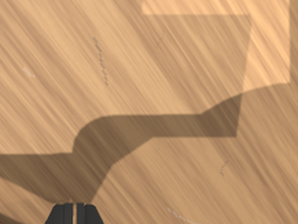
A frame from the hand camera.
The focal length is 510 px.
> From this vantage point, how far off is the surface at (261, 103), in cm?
10.9
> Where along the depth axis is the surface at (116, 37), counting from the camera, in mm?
98
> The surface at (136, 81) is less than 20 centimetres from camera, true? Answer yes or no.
yes
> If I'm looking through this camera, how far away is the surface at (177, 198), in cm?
11.7
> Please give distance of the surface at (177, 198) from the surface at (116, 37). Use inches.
1.6
